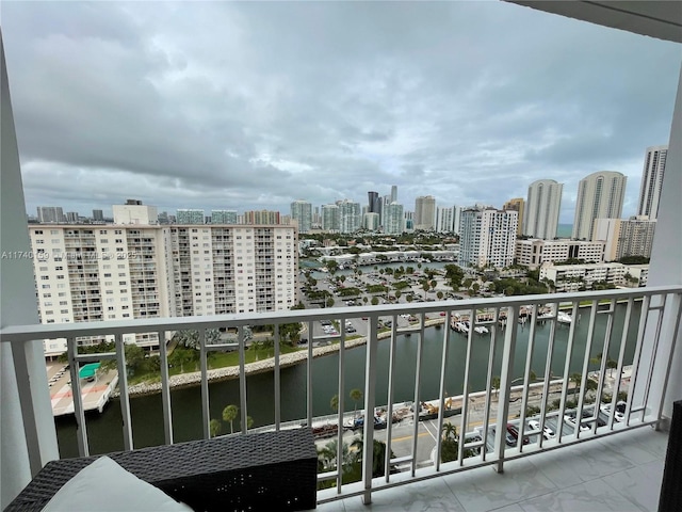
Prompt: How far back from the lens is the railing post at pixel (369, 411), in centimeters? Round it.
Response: 192

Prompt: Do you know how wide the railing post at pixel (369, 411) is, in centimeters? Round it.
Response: 5

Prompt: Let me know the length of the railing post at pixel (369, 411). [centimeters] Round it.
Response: 105

